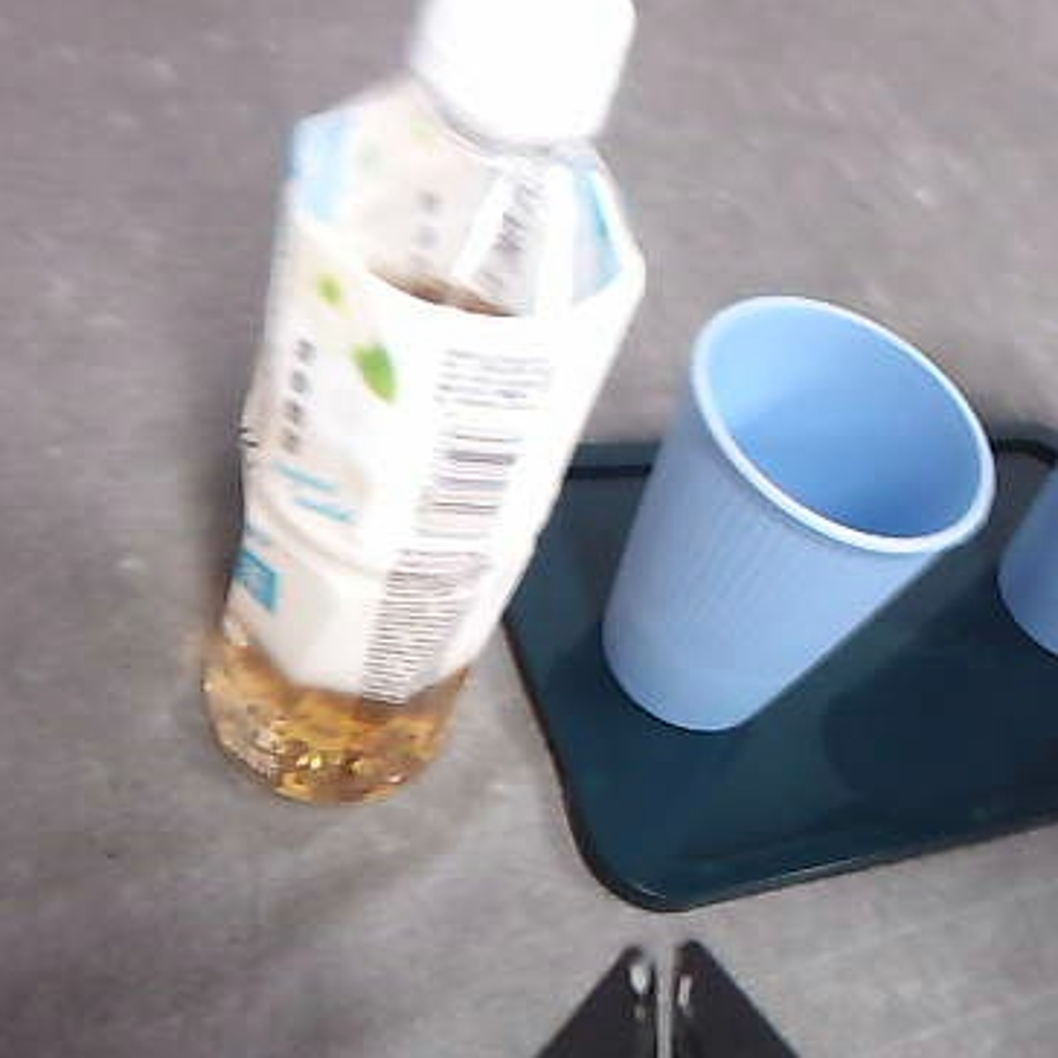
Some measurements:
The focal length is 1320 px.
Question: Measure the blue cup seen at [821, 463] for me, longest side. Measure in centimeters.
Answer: 11.4

